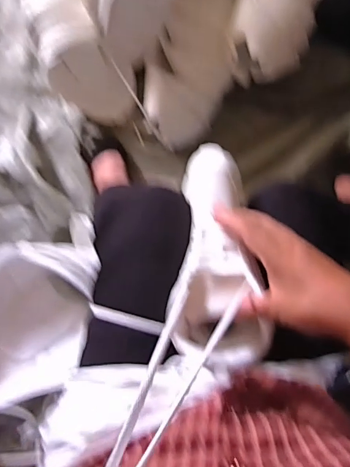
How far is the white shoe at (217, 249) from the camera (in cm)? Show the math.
Edges: (227, 151), (216, 367)
Actual size across the view: about 23.1 cm
Size in the image = sqrt((227 - 216)^2 + (367 - 151)^2) = 216 px
Focal length: about 420 px
Depth = focal length * actual size / size in the image = 420 * 23.1 / 216 = 44.9 cm
